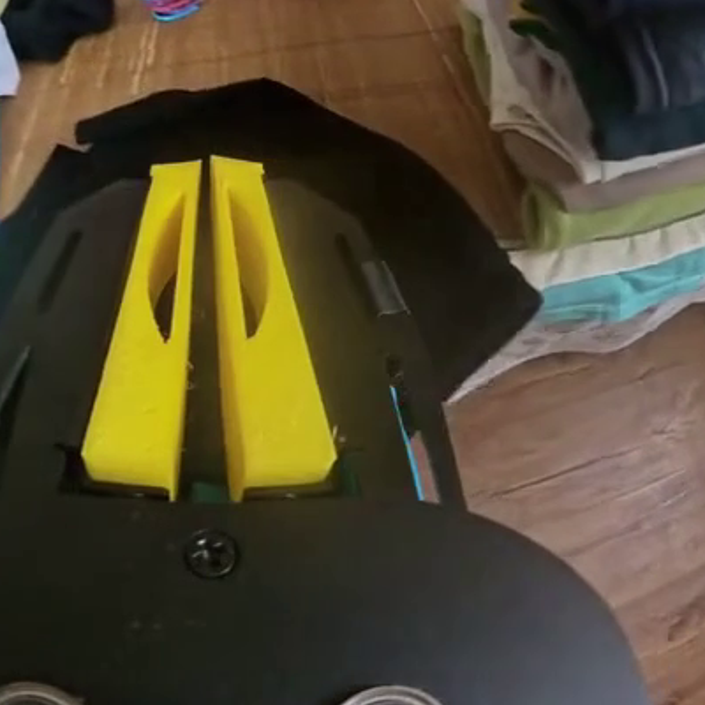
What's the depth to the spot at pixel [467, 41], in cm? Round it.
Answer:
Roughly 52 cm.
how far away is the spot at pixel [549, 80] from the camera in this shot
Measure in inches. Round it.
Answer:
About 16 in from the camera.
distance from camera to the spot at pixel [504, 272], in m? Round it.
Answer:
It's 0.42 m away.
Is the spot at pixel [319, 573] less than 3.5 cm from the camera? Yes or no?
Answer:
no
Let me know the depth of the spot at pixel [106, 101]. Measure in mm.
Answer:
It's 517 mm away.
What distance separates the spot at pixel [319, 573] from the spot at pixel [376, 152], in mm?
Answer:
The distance is about 437 mm.
